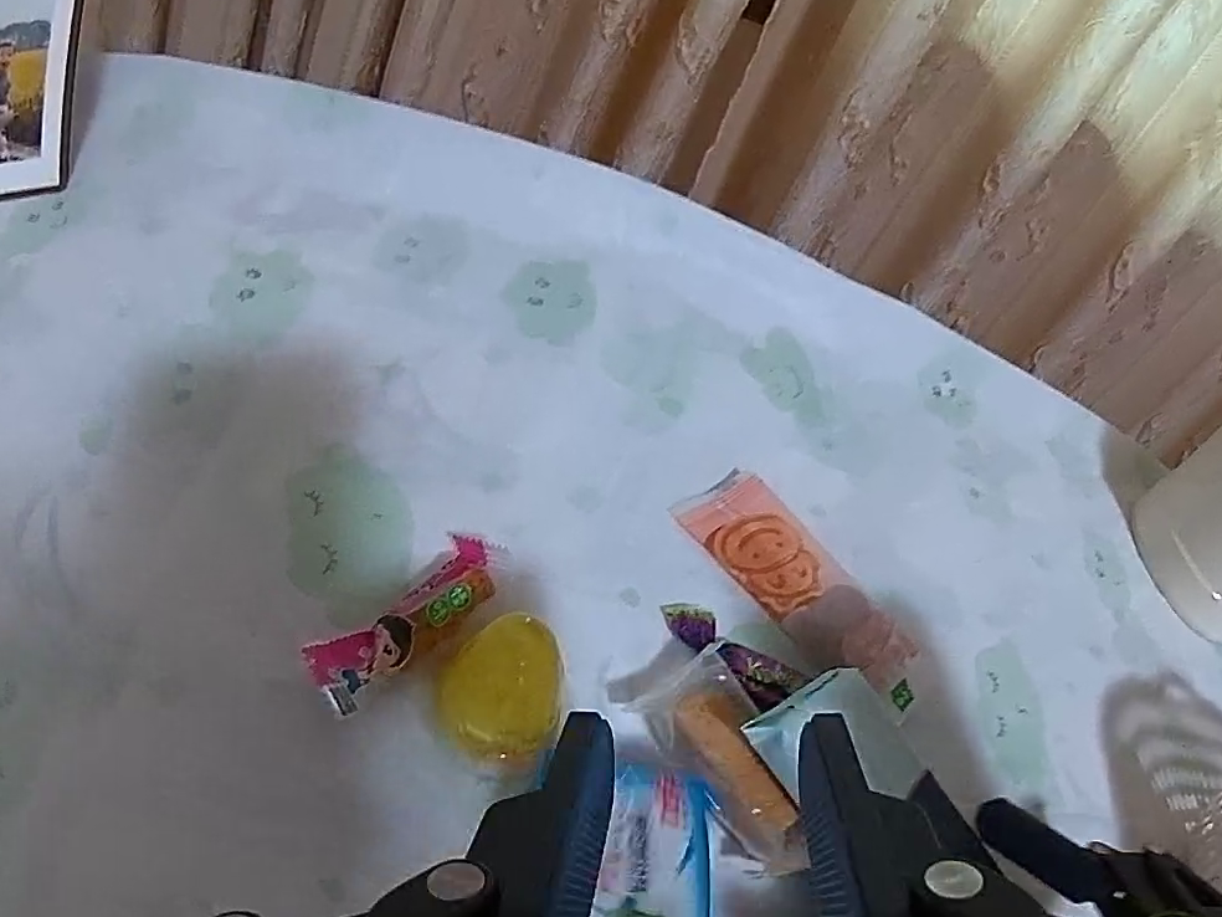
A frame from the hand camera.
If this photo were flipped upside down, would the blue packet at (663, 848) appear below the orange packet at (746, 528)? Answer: no
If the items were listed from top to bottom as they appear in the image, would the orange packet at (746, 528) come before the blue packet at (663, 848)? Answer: yes
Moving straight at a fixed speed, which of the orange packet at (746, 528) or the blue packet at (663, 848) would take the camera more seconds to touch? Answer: the orange packet
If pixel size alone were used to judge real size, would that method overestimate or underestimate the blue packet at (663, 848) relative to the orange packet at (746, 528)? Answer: overestimate
